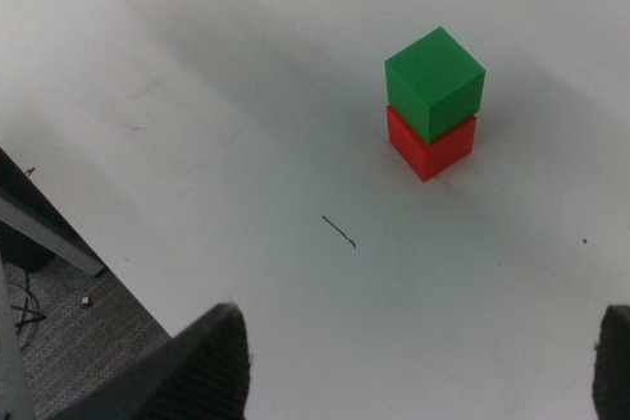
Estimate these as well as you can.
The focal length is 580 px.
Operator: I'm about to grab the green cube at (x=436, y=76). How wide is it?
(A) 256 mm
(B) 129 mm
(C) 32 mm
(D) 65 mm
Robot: D
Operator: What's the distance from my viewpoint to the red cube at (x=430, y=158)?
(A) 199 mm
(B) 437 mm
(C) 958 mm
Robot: B
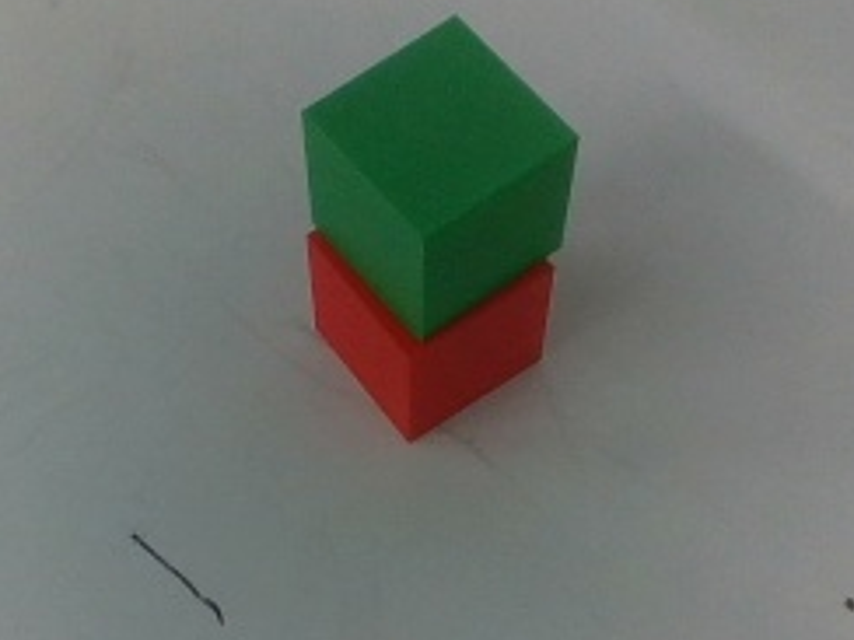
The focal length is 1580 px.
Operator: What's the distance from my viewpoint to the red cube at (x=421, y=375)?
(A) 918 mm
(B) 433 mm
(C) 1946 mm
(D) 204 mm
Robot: B
